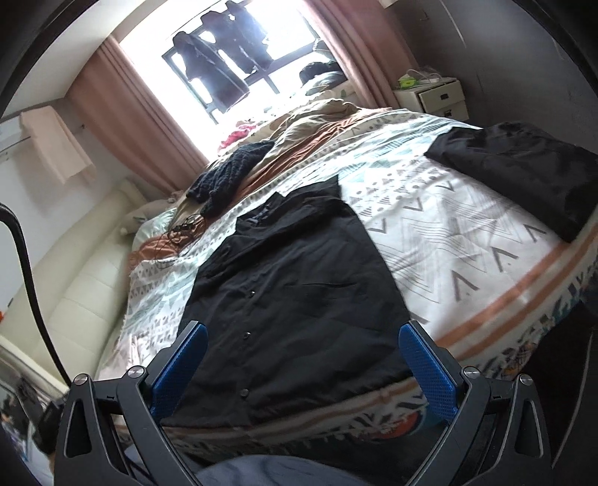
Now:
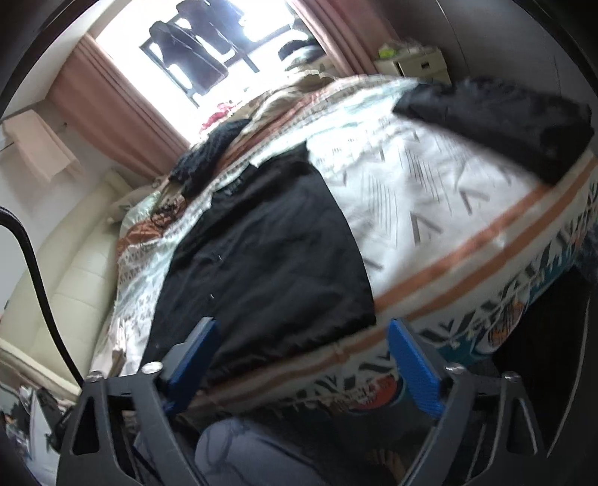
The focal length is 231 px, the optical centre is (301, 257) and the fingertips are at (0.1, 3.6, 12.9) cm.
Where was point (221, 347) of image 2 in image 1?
[264, 387]
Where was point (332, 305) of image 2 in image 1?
[383, 355]
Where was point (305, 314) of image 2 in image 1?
[357, 362]
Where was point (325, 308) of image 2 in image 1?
[376, 358]
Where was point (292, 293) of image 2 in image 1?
[340, 341]
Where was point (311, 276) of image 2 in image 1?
[361, 326]
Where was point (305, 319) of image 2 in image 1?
[357, 367]
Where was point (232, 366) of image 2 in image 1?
[279, 407]
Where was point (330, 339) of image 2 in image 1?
[381, 386]
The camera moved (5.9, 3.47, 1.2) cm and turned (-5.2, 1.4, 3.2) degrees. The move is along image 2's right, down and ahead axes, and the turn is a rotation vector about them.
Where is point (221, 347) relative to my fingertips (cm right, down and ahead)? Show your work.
In image 1: (264, 387)
Lens distortion: too large to triangulate
Estimated depth ≈ 27.8 cm
Right of the camera ≈ -10.8 cm
Down from the camera ≈ 12.1 cm
Offset = (right, down, depth) − fingertips = (-10.8, 12.1, 27.8) − (0.1, 3.6, 12.9) = (-10.9, 8.5, 14.9) cm
Would closing now pinch that exact spot? no
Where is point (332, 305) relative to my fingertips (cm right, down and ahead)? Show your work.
In image 1: (383, 355)
Lens distortion: too large to triangulate
Estimated depth ≈ 22.2 cm
Right of the camera = (x − centre x) × depth ÷ focal length = (332 − 301) × 22.2 ÷ 231 = 3.0 cm
Down from the camera = (y − centre y) × depth ÷ focal length = (305 − 257) × 22.2 ÷ 231 = 4.6 cm
Offset = (right, down, depth) − fingertips = (3.0, 4.6, 22.2) − (0.1, 3.6, 12.9) = (2.9, 1.0, 9.3) cm
Would closing now pinch that exact spot? no
